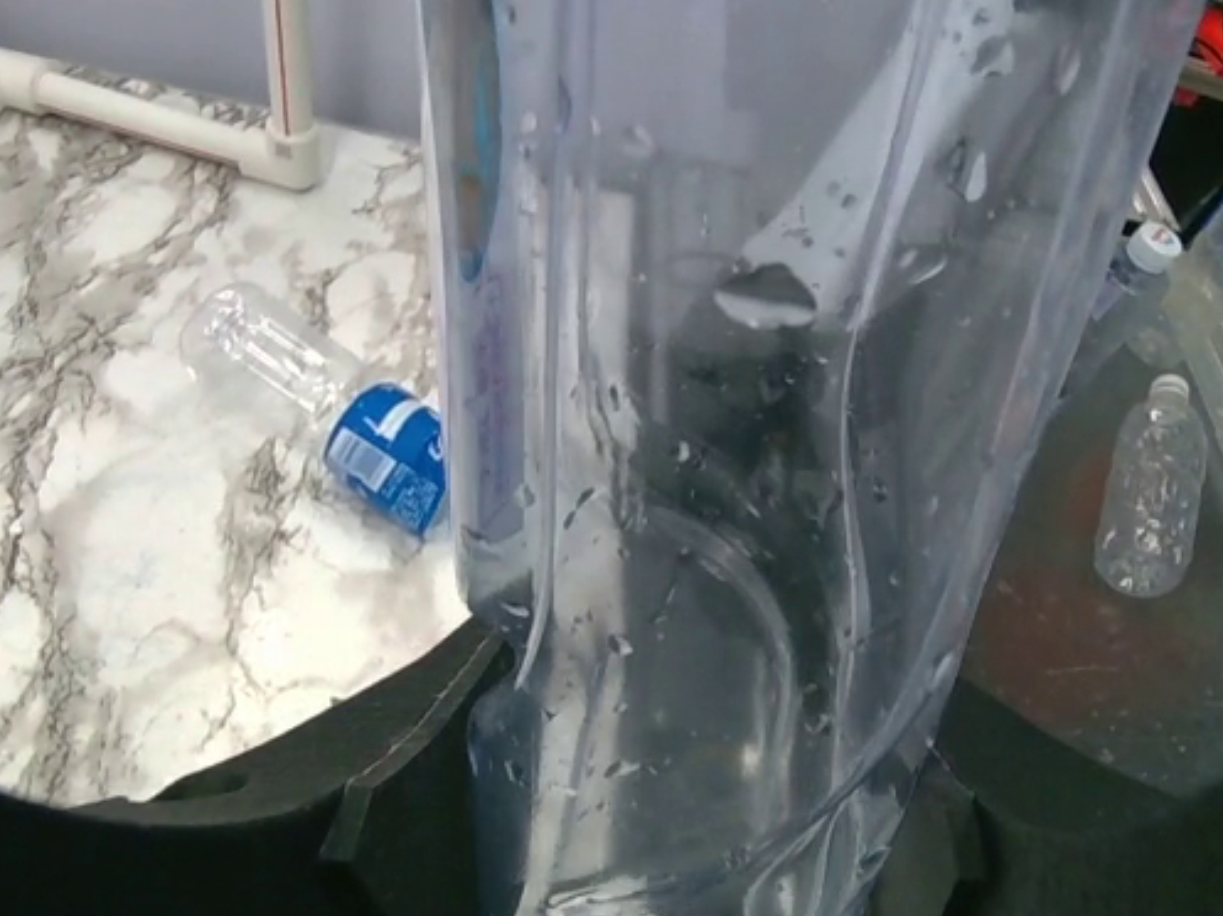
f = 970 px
1. If the camera panned left, would the bottle seen at (1145, 545)'s distance from the centre of the view grow?
[A] no
[B] yes
B
2. If a hand at the photo's centre reaches for the cap seen at (1155, 247), does it go left or right?
[A] left
[B] right
B
3. To push the bottle seen at (1145, 545) off the nearer of the photo's left and right edges, which side of it do I poke, left or right?
[A] left
[B] right
A
